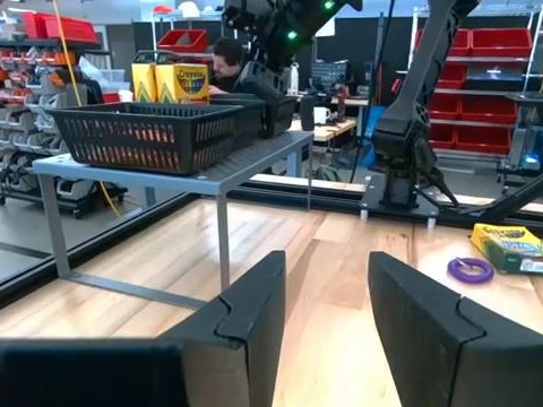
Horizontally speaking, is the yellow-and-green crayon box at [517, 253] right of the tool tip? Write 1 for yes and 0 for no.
1
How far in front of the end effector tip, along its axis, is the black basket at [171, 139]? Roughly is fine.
0.21 metres
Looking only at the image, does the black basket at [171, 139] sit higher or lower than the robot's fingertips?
higher
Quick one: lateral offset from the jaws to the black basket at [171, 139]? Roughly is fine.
0.12 metres left
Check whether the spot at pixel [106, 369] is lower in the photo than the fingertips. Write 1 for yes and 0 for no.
1
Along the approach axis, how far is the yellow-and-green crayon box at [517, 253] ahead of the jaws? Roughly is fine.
0.30 metres
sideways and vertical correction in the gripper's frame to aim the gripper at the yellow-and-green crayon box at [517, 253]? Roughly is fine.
0.26 metres right / 0.15 metres down
